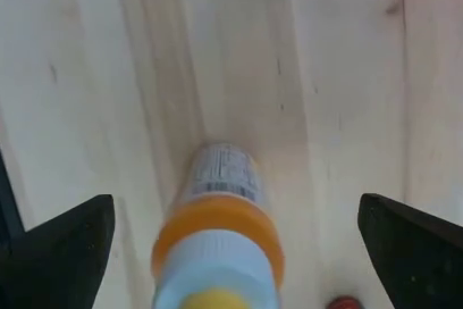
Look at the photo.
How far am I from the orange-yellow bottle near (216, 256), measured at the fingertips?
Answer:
0.033 m
